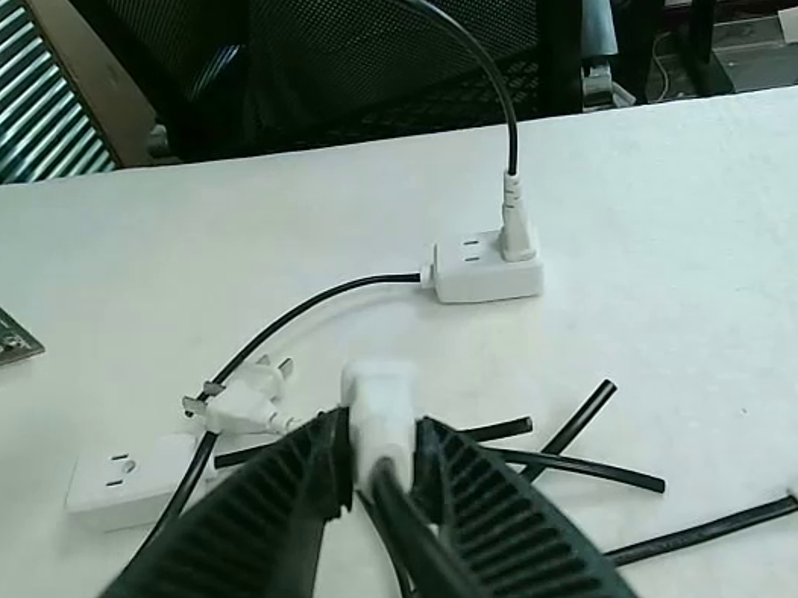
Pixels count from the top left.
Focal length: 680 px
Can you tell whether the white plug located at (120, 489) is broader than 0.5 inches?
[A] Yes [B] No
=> [A] Yes
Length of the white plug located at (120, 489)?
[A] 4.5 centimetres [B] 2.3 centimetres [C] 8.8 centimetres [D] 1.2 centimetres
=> [A] 4.5 centimetres
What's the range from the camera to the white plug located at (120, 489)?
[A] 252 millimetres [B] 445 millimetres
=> [A] 252 millimetres
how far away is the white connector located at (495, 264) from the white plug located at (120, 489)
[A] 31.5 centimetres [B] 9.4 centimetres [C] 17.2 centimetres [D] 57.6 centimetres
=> [C] 17.2 centimetres
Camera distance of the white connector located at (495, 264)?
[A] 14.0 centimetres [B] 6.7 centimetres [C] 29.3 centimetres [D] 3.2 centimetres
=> [C] 29.3 centimetres
